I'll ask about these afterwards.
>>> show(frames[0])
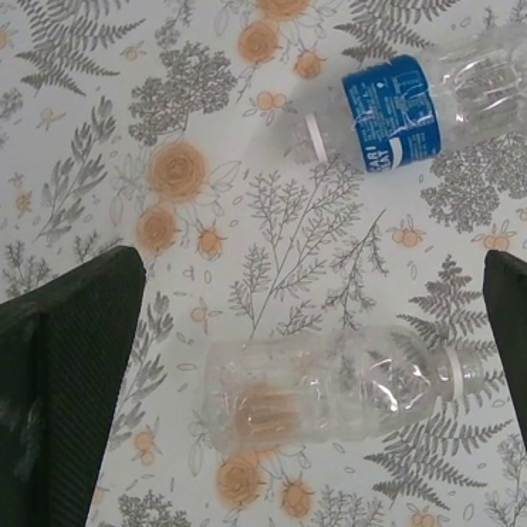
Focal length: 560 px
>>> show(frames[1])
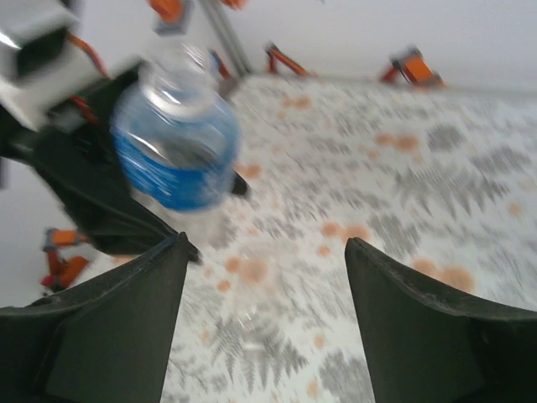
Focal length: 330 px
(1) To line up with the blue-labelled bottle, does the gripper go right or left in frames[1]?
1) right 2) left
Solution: 2
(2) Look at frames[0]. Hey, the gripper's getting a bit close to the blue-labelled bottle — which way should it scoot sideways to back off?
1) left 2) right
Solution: 1
